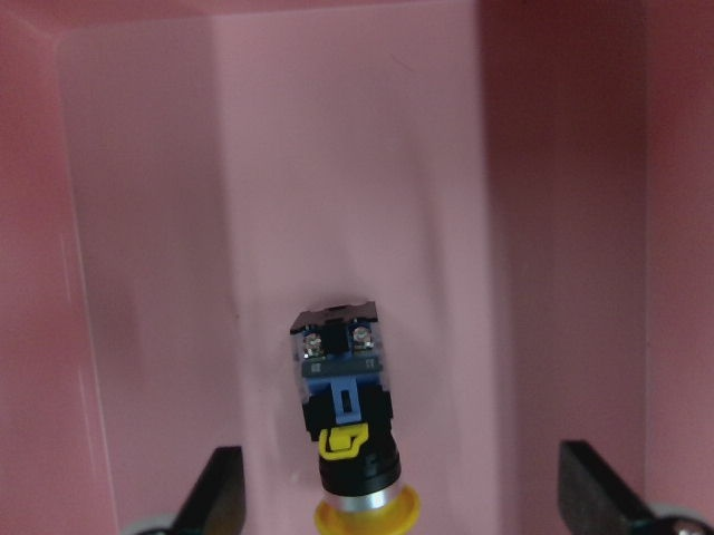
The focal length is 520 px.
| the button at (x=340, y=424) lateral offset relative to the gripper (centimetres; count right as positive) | -1.8 |
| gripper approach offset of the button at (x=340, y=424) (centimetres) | 0.6 |
